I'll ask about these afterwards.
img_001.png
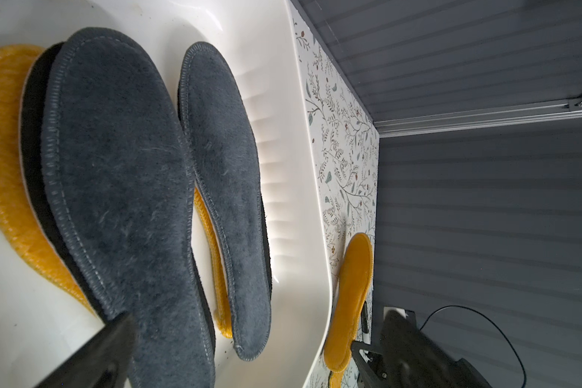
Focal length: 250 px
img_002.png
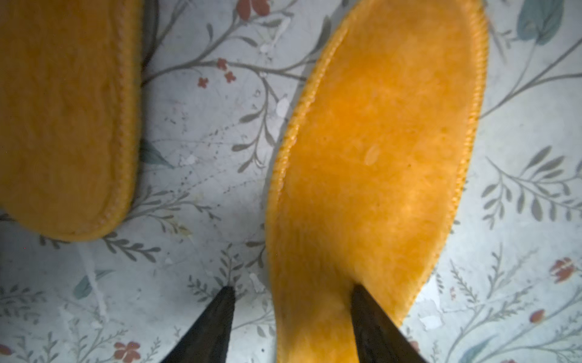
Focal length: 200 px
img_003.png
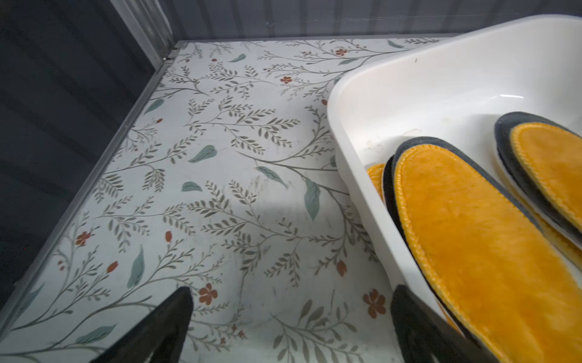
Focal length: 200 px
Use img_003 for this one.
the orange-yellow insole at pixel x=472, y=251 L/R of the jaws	right
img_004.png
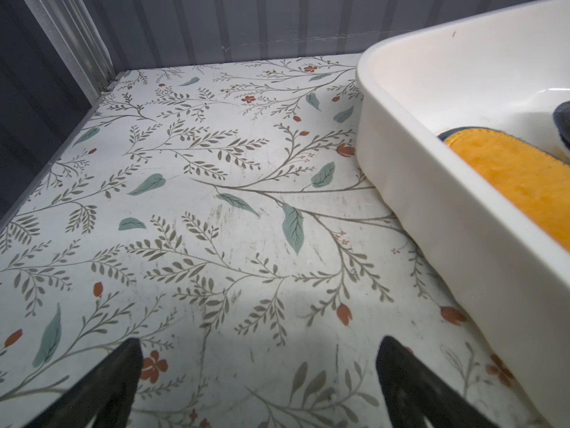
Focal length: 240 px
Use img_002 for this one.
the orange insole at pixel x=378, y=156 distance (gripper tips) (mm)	70
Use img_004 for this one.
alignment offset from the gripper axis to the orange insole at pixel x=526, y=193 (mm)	142 to the right / 40 up
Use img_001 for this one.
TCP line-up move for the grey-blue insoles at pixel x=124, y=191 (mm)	75 to the left / 19 up
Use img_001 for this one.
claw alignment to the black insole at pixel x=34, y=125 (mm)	107 to the left / 57 up
